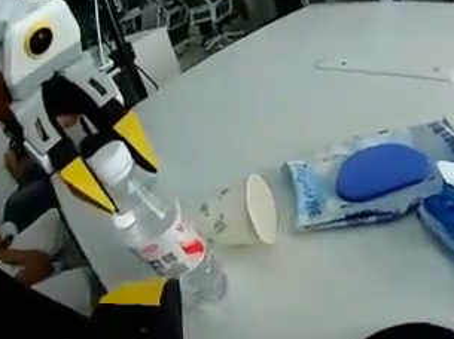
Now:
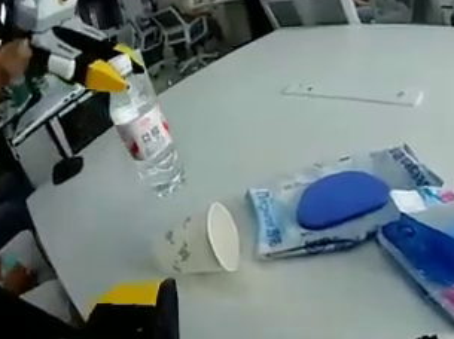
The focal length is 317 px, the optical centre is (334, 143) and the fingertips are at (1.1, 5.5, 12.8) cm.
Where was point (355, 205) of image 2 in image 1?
[395, 178]
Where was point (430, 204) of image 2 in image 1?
out of view
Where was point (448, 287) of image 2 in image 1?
out of view
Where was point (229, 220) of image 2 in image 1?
[267, 192]
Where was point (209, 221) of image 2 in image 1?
[247, 193]
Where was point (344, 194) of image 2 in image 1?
[384, 166]
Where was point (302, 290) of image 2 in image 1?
[342, 263]
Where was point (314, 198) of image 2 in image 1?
[354, 170]
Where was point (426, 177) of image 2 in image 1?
out of view
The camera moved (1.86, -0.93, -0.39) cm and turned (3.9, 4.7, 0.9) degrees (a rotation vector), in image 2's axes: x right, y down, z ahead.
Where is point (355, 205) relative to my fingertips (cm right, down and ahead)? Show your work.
Match in image 1: (395, 178)
Lens distortion: too large to triangulate
Estimated depth ≈ 36.9 cm
Right of the camera ≈ 2.4 cm
Down from the camera ≈ 7.4 cm
Offset = (right, down, depth) − fingertips = (2.4, 7.4, 36.9) − (1.1, 5.5, 12.8) = (1.3, 1.9, 24.1) cm
If I closed now, would that point be between the fingertips? no
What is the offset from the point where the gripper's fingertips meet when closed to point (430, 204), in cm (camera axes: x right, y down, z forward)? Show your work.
Match in image 1: out of view, so can't triangulate
Estimated depth ≈ 28.2 cm
Right of the camera ≈ 9.0 cm
Down from the camera ≈ 5.7 cm
Offset = (right, down, depth) − fingertips = (9.0, 5.7, 28.2) − (1.1, 5.5, 12.8) = (7.9, 0.2, 15.4) cm
If I closed now, would that point be between the fingertips? no
